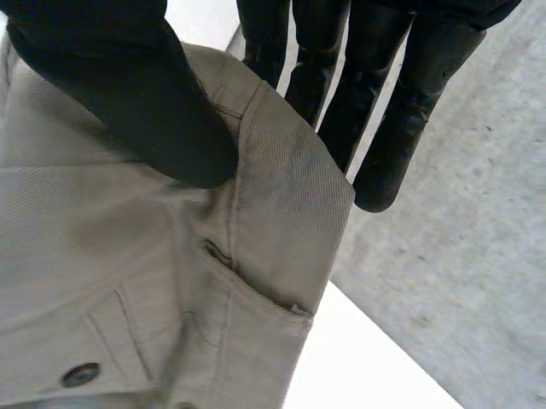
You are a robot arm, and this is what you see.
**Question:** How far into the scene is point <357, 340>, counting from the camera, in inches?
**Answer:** roughly 23.4 in

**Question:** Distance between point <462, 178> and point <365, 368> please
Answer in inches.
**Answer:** roughly 14.9 in

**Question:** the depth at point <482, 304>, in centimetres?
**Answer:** roughly 59.6 cm

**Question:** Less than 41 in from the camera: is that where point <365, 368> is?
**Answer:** yes

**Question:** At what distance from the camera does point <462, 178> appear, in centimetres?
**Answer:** roughly 61.6 cm

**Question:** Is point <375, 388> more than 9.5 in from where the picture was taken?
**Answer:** yes

